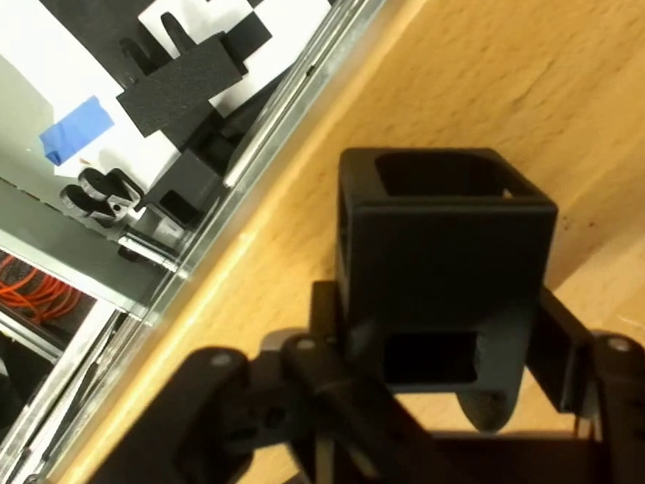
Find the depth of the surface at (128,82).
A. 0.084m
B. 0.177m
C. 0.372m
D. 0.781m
C
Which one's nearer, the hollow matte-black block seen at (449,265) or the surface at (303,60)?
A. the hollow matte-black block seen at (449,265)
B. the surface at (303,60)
A
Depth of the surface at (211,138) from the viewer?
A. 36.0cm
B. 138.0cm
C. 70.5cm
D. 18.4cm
A
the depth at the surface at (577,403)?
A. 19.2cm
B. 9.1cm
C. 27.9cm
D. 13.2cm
D
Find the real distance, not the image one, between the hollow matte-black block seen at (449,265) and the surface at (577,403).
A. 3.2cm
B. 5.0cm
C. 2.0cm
B
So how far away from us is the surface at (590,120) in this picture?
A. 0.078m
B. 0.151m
B
